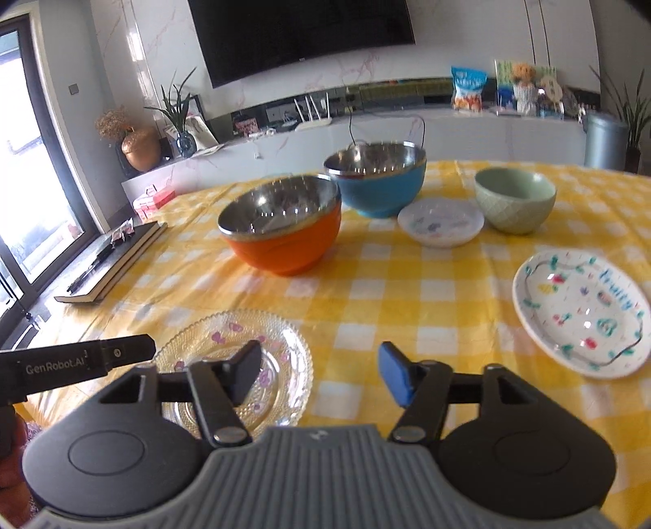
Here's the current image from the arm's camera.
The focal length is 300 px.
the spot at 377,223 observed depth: 1.2 ft
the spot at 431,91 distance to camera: 4.6 ft
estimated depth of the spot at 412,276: 0.9 ft
